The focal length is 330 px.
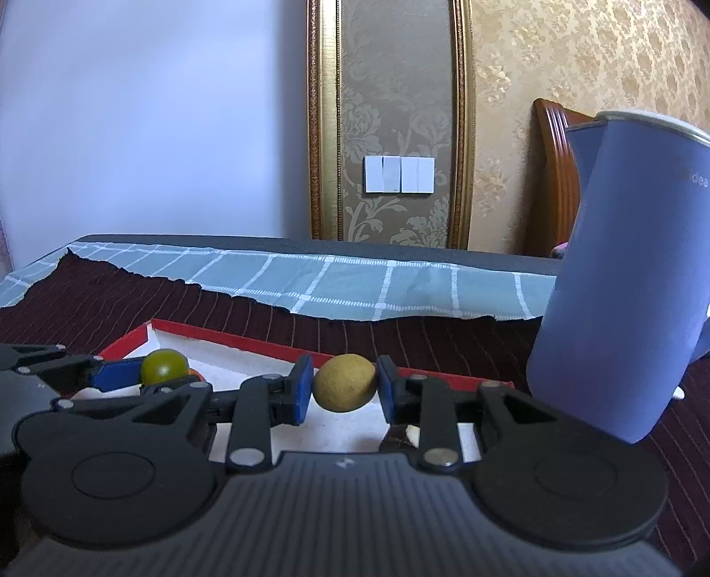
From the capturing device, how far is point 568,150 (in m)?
0.713

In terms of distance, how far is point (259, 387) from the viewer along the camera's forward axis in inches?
3.57

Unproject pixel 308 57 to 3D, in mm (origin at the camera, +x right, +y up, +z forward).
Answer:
(-84, 510, 621)

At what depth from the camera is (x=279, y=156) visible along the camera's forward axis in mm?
809

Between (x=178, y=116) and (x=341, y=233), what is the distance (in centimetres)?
55.7

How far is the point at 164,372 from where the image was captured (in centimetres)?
17.5

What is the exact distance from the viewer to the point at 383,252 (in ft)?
1.679

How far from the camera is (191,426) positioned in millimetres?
65

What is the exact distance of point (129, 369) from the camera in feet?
0.564

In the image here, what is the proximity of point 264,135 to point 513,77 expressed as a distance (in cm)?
71.4

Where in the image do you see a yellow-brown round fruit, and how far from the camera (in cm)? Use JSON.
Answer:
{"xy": [345, 388], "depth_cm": 12.4}

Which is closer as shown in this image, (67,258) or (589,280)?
(589,280)

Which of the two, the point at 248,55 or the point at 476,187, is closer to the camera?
the point at 248,55

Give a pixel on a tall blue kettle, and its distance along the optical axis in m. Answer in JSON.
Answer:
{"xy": [621, 284], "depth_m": 0.154}

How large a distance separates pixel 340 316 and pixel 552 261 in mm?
382

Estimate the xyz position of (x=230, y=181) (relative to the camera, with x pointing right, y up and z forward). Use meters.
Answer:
(-0.308, 0.272, 0.825)

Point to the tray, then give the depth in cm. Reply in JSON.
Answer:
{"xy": [249, 349], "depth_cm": 25.4}

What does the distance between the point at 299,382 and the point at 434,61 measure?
2.700 feet

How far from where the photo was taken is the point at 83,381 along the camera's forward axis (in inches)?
5.45

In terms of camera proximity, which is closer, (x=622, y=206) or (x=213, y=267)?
(x=622, y=206)
